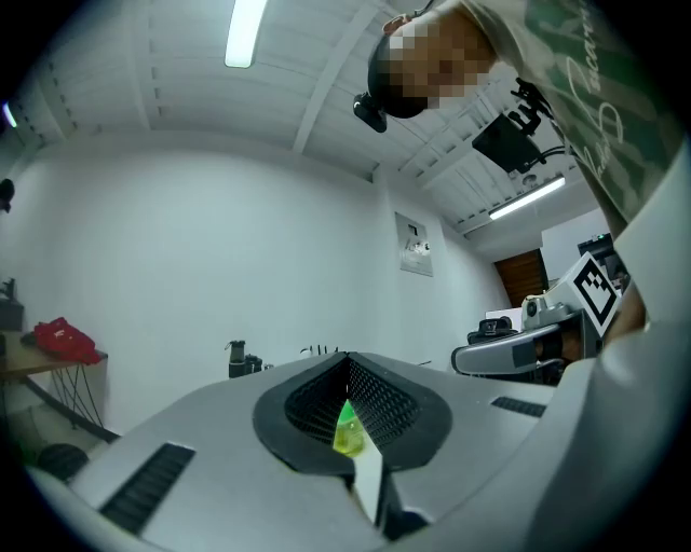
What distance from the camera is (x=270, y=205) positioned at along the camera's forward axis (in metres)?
1.177

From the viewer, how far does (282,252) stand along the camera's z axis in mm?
1140

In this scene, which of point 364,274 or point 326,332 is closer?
point 326,332

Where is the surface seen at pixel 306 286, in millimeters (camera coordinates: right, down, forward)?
(-278, 83, 1165)

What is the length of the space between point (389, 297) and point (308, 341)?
72.7cm

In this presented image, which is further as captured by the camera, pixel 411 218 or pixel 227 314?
pixel 411 218

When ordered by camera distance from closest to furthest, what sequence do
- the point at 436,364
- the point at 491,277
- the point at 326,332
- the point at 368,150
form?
the point at 326,332 → the point at 436,364 → the point at 368,150 → the point at 491,277

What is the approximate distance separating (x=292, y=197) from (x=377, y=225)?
0.865 m

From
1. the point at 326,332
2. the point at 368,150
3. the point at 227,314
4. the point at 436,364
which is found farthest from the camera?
the point at 368,150

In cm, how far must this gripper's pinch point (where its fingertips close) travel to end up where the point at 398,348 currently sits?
123.4

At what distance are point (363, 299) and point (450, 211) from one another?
2562 mm

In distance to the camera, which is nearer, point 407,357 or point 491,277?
point 407,357

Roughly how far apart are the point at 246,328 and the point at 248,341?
83mm

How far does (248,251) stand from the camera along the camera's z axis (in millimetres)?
1031

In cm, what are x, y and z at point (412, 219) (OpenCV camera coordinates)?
(74.1, -60.3, 165.6)

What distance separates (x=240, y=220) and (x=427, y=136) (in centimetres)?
201.7

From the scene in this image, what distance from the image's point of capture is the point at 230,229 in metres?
1.000

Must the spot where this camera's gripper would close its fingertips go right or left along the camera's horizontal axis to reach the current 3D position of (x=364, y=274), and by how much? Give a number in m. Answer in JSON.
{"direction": "right", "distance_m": 0.165}

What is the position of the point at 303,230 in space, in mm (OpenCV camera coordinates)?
(-323, -356, 1260)

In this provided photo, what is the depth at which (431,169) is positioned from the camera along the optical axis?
1.753 meters

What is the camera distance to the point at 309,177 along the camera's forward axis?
142.0cm

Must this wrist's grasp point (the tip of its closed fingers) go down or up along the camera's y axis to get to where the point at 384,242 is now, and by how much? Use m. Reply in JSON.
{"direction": "up", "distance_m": 0.361}

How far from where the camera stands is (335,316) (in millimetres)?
1213

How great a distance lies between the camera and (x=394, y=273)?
4.386 feet

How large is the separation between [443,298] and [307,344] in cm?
141.1

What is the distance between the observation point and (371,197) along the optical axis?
5.711 ft

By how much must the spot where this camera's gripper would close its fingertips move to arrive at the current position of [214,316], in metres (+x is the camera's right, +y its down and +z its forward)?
(-0.810, 0.204, 0.732)
